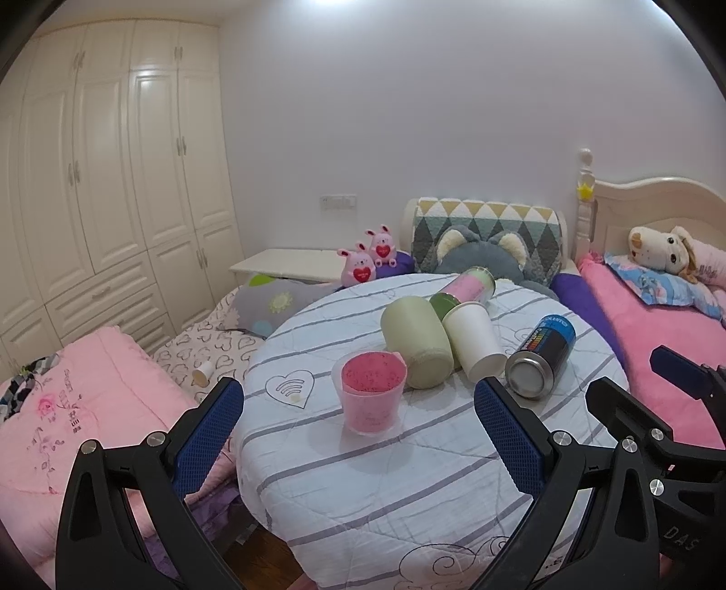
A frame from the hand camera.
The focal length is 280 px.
further back: the pale green cup at <416, 341> or the spot at pixel <254, 91> - The spot at pixel <254, 91>
shallower of the white paper cup at <474, 343> and the table at <386, 476> - The table
viewer distance to the spot at pixel <249, 106> - 1492 mm
the spot at pixel <419, 368> distance from lens - 297 mm
est. distance the table at <386, 476> to the white paper cup at <474, 343> - 179 mm
the spot at pixel <136, 287> distance from lens - 1349 mm
the spot at pixel <261, 504> z distance from camera - 238 mm
